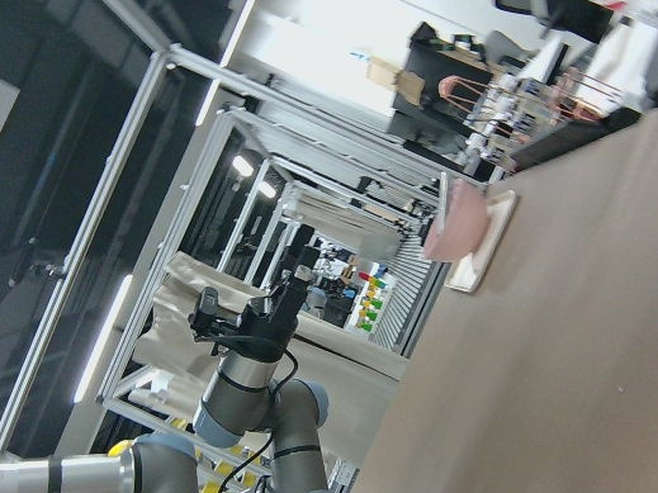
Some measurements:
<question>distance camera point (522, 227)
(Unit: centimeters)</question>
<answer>The camera is 101.7 centimeters from point (522, 227).</answer>
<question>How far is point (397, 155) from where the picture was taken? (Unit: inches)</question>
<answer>58.9 inches, roughly.</answer>
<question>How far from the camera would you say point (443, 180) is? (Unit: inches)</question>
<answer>The camera is 54.3 inches from point (443, 180).</answer>
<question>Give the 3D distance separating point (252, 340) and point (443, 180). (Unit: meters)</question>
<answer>Roughly 0.787 meters in a straight line.</answer>
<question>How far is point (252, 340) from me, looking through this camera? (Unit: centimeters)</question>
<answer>Depth: 73.7 centimeters.</answer>
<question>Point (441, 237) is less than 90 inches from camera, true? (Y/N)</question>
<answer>Y</answer>
